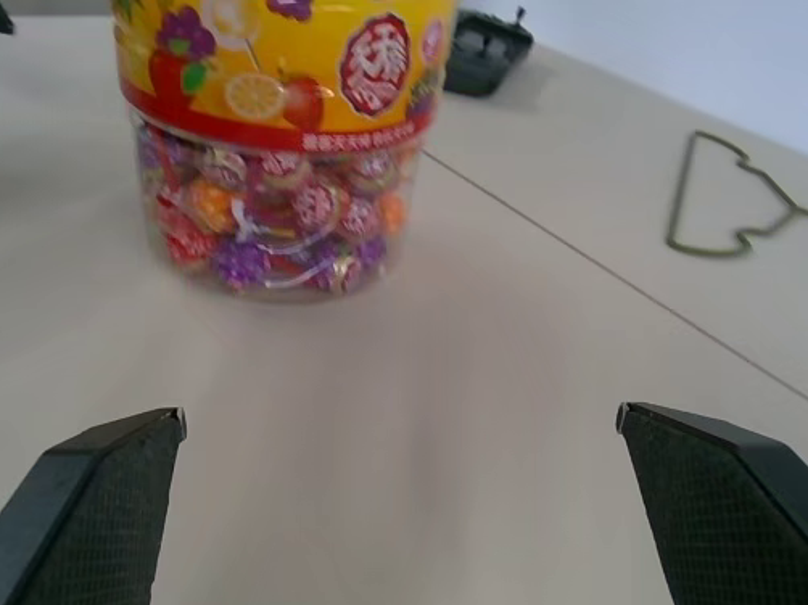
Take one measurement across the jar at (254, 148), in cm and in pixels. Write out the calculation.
Physical size: about 11.2 cm
Endpoints: (137, 148), (419, 148)
Apparent size = 419 - 137 = 282 px
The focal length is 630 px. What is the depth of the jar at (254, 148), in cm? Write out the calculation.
Depth = focal length * physical size / apparent size = 630 * 11.2 / 282 = 25.0 cm
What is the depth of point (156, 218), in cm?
26.3
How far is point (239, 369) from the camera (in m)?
0.239
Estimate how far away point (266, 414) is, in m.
0.223
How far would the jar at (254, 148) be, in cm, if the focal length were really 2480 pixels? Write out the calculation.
Depth = focal length * physical size / apparent size = 2480 * 11.2 / 282 = 98.5 cm
